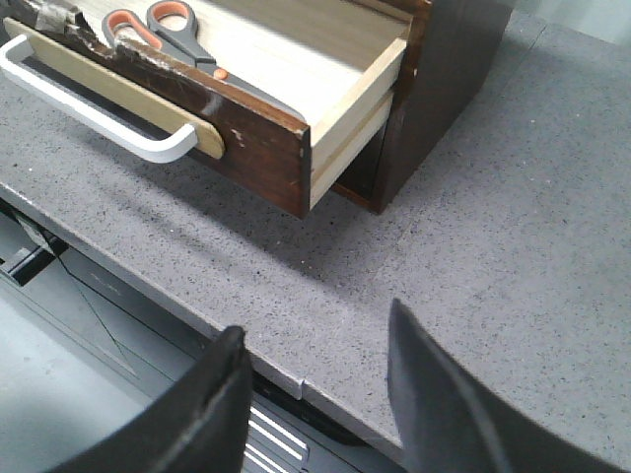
Robot, how far are your fingertips from the white bar handle? Round it. Say it as you would aloud.
eight inches
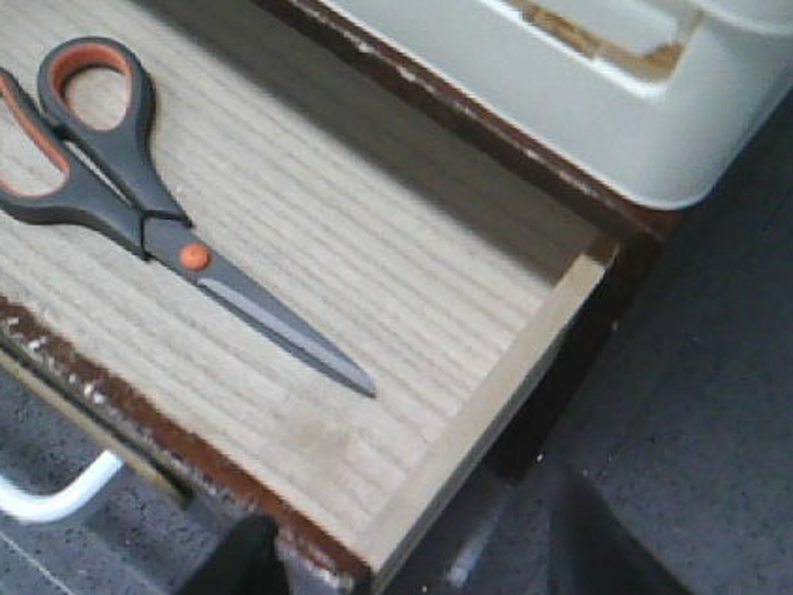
Robot, how far are your fingertips from the white bar handle? Round it. Say it as you would aloud.
seven inches
